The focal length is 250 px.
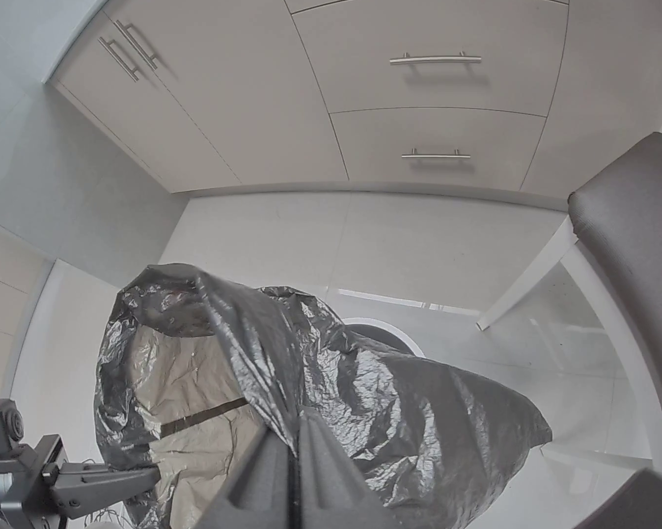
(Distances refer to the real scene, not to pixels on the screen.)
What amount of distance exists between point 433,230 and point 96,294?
1487 millimetres

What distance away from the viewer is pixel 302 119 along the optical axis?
0.548 meters

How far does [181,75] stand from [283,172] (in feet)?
1.263

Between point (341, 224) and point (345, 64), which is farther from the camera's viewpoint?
point (341, 224)

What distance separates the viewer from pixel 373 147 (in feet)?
1.930

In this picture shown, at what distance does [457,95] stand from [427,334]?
51.3 centimetres

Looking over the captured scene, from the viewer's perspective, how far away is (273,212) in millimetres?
888

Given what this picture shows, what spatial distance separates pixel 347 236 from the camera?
769 millimetres

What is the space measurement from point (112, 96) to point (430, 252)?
1.014m

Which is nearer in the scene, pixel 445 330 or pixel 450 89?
pixel 450 89

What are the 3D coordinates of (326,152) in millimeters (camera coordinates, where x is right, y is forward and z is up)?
(-6, 634, 288)

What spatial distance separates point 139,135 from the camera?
0.641 m

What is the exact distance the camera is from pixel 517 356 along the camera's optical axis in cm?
51.9

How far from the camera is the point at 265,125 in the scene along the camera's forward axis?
1.898ft

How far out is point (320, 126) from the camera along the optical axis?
0.559 m

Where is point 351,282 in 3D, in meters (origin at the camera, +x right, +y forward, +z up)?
(0.058, 0.701, -0.048)

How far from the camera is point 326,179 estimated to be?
2.395 ft

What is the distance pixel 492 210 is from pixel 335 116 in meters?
0.517

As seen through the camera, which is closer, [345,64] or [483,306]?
[345,64]

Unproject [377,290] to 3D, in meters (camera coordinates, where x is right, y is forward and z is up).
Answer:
(0.123, 0.674, -0.068)

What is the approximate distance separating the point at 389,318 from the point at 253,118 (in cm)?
60.2
